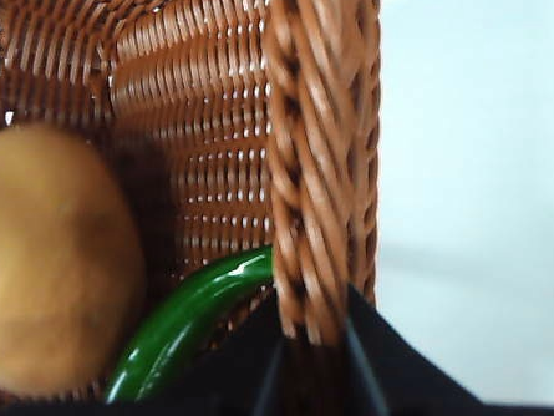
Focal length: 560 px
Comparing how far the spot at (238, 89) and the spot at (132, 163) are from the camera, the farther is the spot at (132, 163).
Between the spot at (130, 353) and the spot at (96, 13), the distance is 14.7 cm.
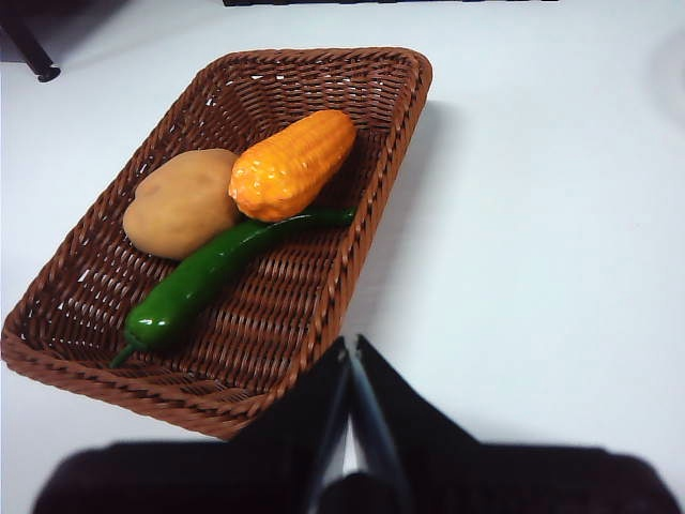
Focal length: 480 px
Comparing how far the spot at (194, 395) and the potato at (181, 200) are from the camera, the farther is the potato at (181, 200).
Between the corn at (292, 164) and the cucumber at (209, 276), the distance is 8.5 cm.
